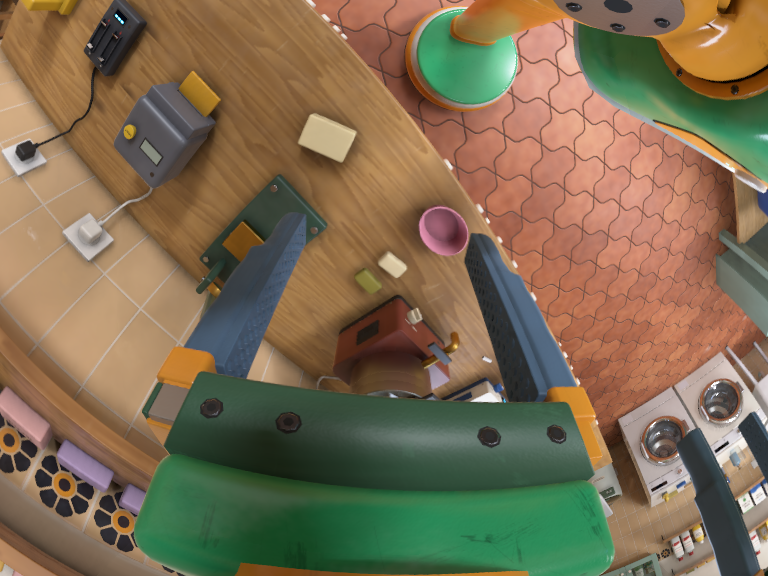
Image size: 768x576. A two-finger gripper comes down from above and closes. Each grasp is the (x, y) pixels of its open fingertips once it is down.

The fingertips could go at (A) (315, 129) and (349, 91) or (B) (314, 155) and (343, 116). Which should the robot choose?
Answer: B

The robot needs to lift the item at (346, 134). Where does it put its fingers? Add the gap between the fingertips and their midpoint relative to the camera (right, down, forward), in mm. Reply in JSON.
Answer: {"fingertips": [[320, 156], [337, 115]], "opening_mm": 75, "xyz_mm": [-90, -246, 510]}

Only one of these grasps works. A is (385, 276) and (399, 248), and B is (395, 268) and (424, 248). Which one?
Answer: A

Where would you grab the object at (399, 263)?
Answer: [[383, 273], [402, 254]]

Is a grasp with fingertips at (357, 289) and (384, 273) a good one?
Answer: Yes

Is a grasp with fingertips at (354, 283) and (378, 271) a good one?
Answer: Yes

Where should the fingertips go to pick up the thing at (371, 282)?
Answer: [[357, 286], [378, 272]]

